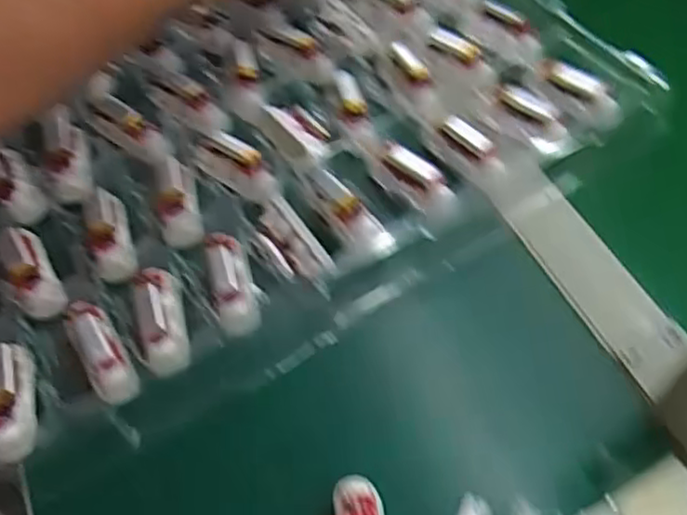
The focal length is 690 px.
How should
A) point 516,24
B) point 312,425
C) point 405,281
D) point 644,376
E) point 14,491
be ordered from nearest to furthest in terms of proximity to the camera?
point 14,491 → point 644,376 → point 405,281 → point 312,425 → point 516,24

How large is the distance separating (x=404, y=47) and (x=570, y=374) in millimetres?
238

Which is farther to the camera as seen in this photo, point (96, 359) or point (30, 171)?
point (30, 171)

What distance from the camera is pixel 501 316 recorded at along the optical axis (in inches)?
16.30

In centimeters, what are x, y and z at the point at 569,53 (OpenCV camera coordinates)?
(15.4, -13.9, 47.3)

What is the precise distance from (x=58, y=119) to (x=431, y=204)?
0.247 m

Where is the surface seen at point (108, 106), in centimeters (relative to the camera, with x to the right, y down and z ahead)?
(-15.7, -10.1, 45.6)

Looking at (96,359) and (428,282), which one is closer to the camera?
(96,359)

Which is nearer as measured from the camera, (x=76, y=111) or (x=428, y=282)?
(x=428, y=282)

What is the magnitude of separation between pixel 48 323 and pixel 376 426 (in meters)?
0.207

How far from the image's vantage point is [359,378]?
42.4cm

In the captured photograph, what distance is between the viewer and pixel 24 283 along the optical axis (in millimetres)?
381

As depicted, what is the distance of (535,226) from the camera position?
42.2cm

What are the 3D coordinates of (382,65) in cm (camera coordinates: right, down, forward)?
(2.7, -13.3, 48.0)

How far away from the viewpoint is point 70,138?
0.441 meters

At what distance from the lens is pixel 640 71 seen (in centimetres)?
43.9

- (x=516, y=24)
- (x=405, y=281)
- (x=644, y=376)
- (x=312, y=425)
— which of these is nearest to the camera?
(x=644, y=376)

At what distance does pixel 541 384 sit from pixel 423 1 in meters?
0.283

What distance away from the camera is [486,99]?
0.451 metres

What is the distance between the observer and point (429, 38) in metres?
0.481

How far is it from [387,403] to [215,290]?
0.138m

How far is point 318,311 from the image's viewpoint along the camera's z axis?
36.8cm

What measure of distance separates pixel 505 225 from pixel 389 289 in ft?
0.259
